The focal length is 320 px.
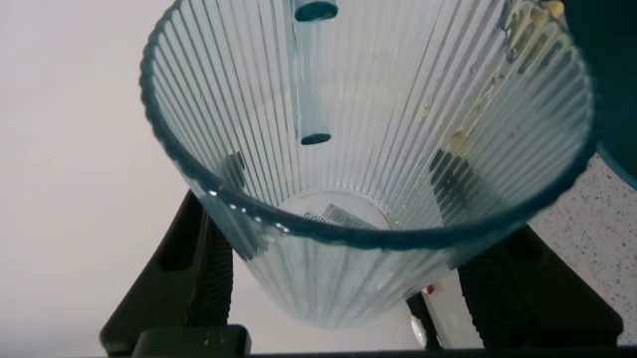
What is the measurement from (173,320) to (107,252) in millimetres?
649

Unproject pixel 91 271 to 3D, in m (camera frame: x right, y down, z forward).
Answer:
(-0.434, 0.185, 0.624)

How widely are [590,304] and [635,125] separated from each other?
0.17 meters

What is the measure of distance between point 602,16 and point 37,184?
0.68 metres

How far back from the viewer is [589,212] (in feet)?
0.95

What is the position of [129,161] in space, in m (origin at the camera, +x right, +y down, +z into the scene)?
(-0.282, -0.025, 0.494)

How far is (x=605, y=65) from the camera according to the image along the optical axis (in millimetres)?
181

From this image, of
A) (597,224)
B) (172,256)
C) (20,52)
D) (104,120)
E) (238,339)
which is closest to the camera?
(238,339)

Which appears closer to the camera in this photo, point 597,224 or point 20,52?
point 597,224

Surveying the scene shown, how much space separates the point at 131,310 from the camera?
6.8 centimetres

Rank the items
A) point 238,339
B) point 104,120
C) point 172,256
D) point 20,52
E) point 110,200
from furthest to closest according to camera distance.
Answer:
1. point 110,200
2. point 104,120
3. point 20,52
4. point 172,256
5. point 238,339

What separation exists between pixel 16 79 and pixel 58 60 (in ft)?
0.20

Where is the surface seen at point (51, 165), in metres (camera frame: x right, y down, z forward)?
(-0.397, -0.019, 0.484)

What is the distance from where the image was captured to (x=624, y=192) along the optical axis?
0.25 metres

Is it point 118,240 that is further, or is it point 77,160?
point 118,240

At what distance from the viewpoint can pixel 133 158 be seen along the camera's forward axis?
491mm

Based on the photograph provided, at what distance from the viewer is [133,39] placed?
0.39 metres

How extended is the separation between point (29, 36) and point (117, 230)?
1.067 ft

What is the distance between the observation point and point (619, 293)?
28.4 cm

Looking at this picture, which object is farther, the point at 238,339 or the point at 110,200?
the point at 110,200

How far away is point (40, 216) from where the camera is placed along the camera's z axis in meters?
0.54

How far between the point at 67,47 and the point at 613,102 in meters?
0.53

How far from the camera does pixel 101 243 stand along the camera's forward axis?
0.58 m
